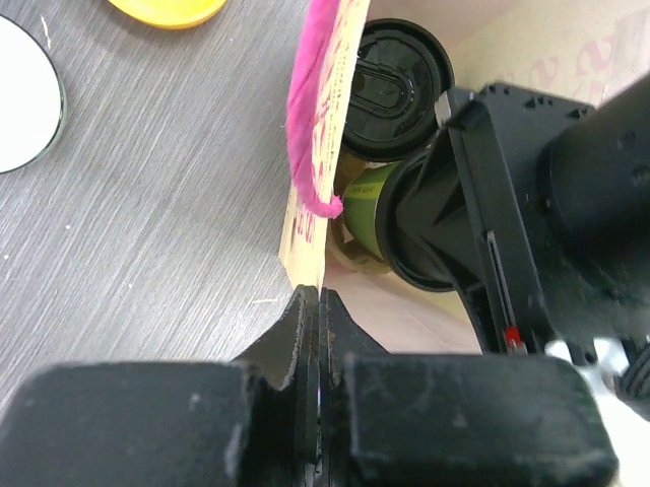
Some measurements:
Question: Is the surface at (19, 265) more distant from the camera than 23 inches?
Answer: No.

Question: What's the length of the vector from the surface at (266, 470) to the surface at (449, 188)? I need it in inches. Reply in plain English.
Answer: The direct distance between the surface at (266, 470) and the surface at (449, 188) works out to 5.6 inches.

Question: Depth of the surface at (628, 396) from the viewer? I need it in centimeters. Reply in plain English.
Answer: The surface at (628, 396) is at a depth of 10.1 centimeters.

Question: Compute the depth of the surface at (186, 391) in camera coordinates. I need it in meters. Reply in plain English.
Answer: From the viewpoint of this photo, the surface at (186, 391) is 0.032 meters away.

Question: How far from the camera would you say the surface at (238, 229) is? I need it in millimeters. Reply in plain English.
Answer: Seen from the camera, the surface at (238, 229) lies at a depth of 379 millimeters.

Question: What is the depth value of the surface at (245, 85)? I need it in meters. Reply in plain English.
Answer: The range from the camera to the surface at (245, 85) is 0.360 meters.

